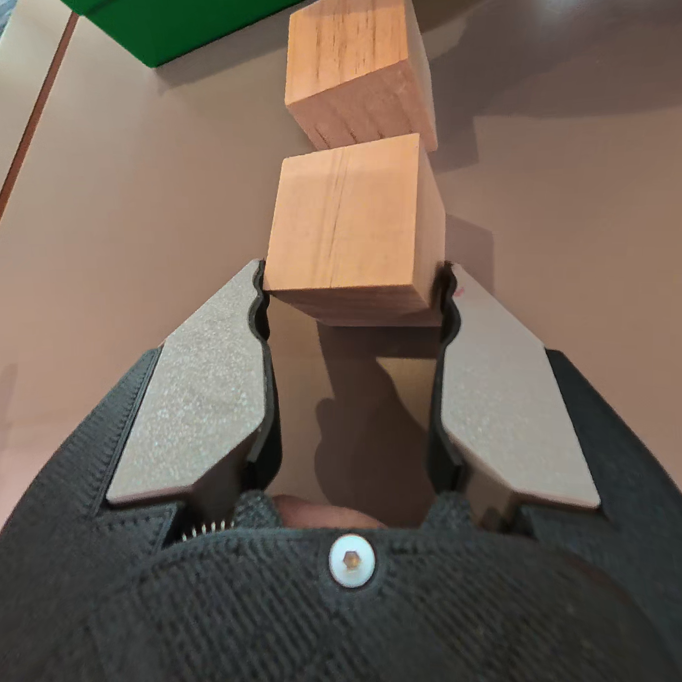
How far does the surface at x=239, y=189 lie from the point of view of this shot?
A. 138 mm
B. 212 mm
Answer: B.
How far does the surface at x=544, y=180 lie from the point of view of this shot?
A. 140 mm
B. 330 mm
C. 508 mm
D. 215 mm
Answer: A.
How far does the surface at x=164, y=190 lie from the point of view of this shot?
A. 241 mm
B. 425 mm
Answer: A.
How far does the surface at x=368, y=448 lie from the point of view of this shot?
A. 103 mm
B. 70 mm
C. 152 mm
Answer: C.
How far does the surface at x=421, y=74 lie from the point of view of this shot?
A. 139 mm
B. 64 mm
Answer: A.
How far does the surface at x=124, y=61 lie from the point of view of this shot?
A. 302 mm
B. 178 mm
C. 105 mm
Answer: A.
